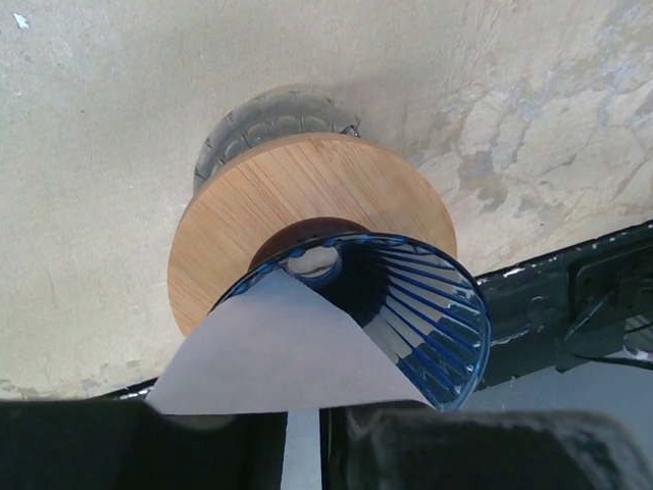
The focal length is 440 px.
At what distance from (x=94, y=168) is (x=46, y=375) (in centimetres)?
15.9

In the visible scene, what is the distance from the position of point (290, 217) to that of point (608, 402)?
16.56 inches

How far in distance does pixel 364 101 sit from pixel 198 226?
5.50 inches

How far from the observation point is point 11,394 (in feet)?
1.01

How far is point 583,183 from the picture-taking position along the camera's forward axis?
308 mm

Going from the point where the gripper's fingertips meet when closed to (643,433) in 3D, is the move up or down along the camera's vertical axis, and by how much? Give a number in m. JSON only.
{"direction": "down", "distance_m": 0.176}

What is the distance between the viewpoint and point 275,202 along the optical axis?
16.0 centimetres

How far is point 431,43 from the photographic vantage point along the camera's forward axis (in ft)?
0.81

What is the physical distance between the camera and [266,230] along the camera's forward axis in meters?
0.16

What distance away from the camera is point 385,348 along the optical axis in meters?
0.18

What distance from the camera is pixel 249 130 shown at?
0.24 metres

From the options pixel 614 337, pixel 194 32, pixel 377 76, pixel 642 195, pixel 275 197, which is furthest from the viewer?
pixel 614 337

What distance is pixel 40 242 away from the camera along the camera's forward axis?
0.859ft

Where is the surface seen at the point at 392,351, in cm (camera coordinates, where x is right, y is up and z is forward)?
(2.7, -4.3, 17.6)

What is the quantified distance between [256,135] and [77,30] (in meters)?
0.10

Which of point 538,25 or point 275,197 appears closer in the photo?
point 275,197

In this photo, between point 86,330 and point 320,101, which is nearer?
point 320,101

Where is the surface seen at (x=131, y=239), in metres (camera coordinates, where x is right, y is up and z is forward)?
(-0.119, 0.003, 0.270)

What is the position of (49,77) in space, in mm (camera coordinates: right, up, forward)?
(-140, 85, 224)

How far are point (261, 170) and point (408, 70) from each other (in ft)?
0.46

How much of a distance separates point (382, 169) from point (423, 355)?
71 mm

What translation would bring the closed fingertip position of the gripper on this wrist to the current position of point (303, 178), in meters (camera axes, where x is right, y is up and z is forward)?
(-0.004, 0.050, 0.010)

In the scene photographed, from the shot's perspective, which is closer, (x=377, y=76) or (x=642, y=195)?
(x=377, y=76)

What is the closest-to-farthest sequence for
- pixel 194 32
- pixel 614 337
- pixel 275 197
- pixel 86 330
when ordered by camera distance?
pixel 275 197 → pixel 194 32 → pixel 86 330 → pixel 614 337

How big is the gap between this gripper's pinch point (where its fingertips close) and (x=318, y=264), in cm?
5.4

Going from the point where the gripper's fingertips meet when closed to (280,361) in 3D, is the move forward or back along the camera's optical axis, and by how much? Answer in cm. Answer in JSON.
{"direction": "back", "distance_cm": 6.0}

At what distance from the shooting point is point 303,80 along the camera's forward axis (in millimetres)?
245
